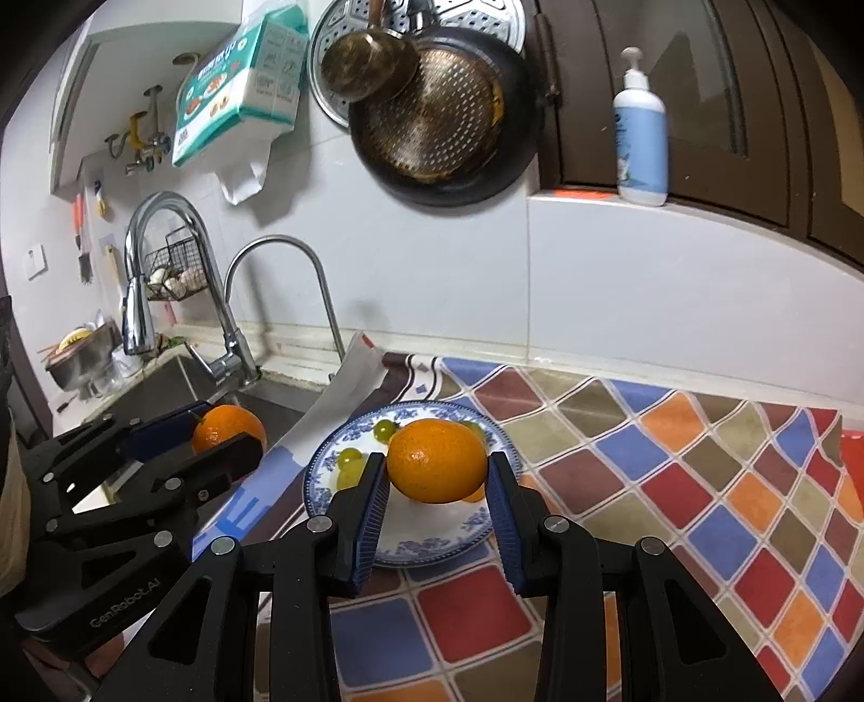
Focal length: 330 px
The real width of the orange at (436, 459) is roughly 3.5 cm.
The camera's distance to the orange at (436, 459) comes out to 10.9 cm.
